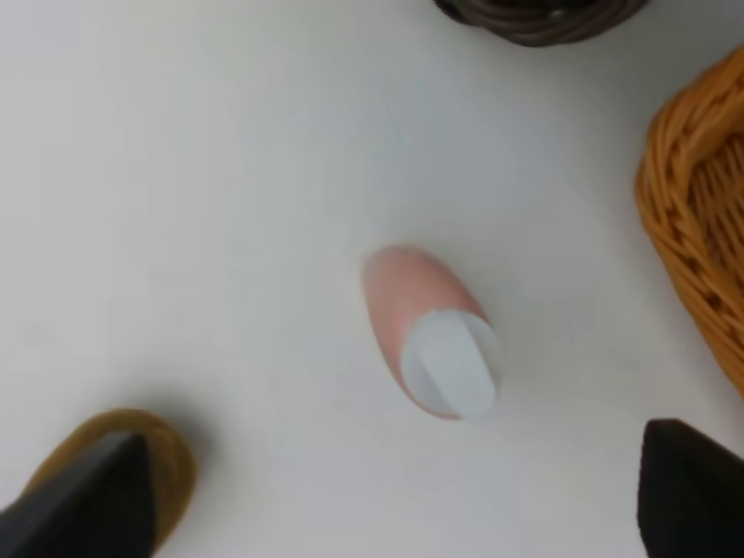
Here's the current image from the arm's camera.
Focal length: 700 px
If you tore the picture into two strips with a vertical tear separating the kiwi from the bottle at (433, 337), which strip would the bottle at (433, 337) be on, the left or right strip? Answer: Right.
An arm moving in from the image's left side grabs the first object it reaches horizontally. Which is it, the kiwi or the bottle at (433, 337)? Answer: The kiwi.
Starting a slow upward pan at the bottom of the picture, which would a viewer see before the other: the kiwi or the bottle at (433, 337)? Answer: The kiwi.
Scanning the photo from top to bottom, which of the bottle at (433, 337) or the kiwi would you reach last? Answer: The kiwi.
